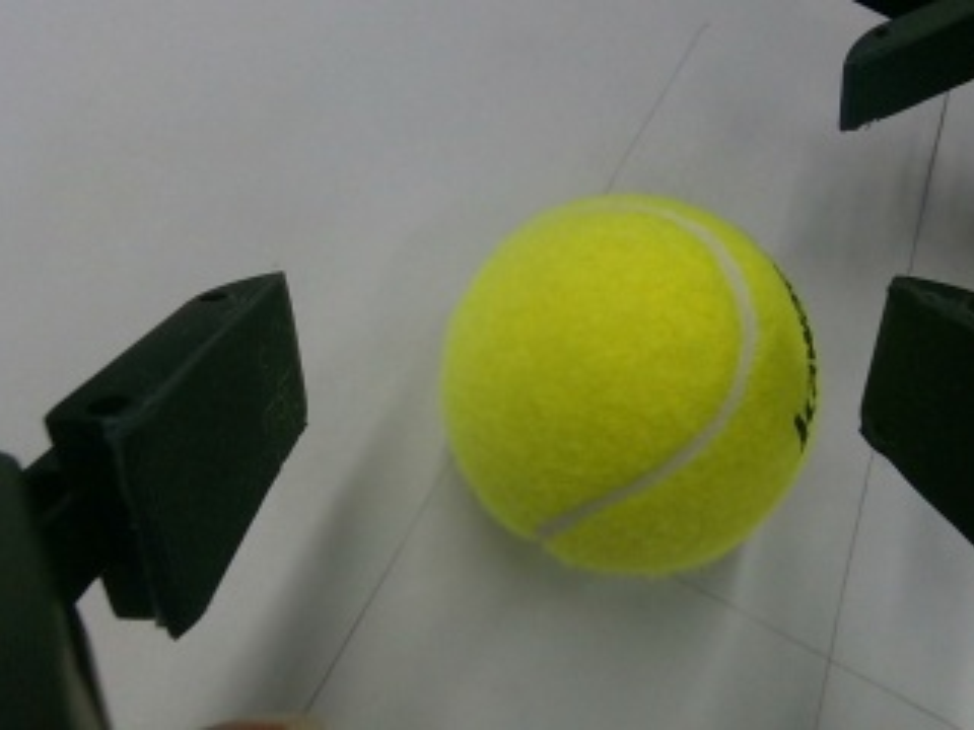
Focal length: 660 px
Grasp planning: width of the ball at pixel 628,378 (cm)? 5.9 centimeters
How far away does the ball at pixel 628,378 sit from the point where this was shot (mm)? 90 millimeters
